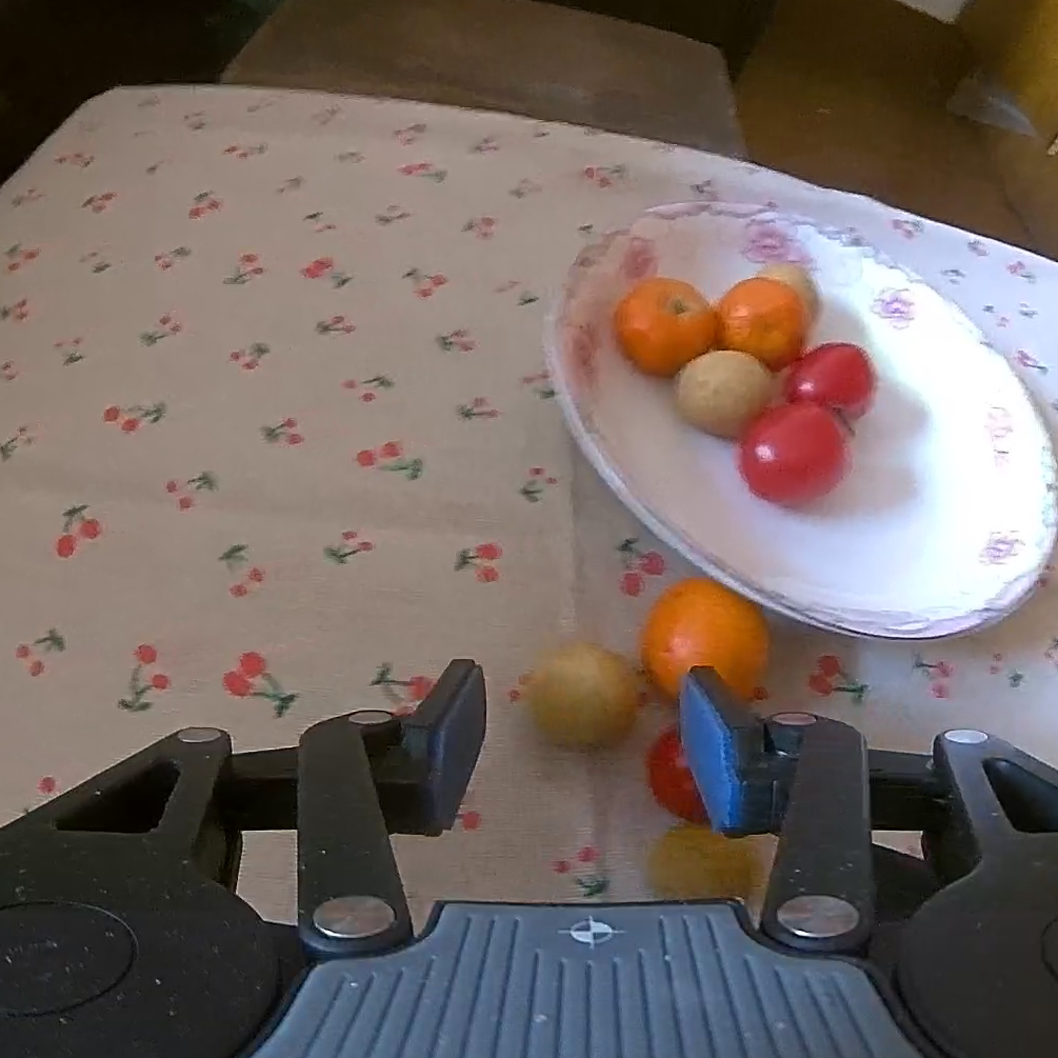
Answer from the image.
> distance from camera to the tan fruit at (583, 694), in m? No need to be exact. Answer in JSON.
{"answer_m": 0.18}
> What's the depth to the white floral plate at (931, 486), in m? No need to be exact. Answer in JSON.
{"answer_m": 0.27}
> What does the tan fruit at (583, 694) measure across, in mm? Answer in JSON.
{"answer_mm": 29}
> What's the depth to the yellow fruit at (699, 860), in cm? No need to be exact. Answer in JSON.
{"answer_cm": 17}
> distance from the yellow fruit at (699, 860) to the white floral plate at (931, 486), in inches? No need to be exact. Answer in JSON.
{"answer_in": 6}
